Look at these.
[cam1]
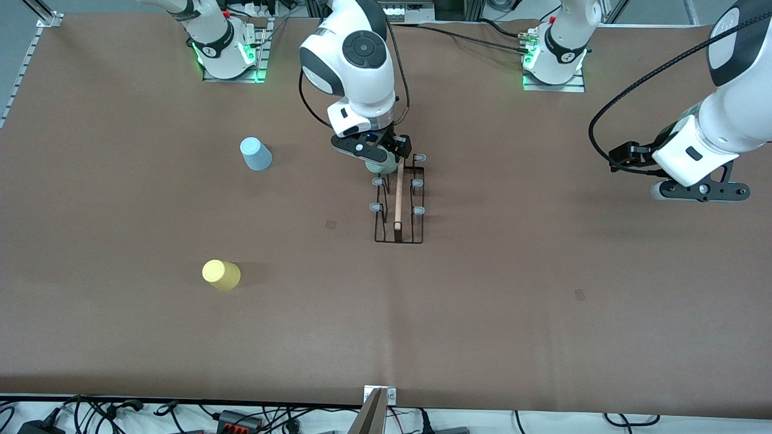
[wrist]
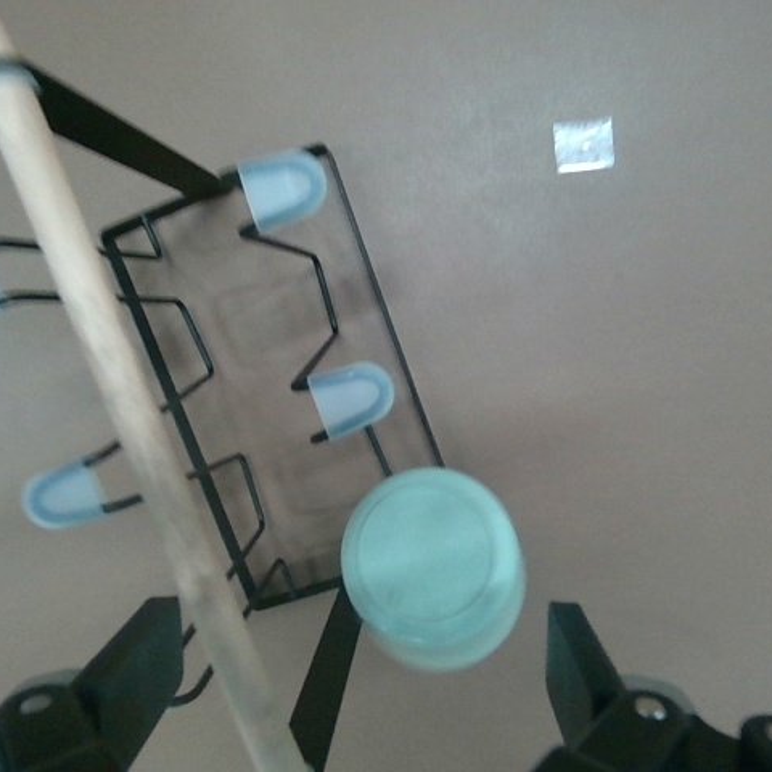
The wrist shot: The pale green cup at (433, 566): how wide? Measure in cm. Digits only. 6.4
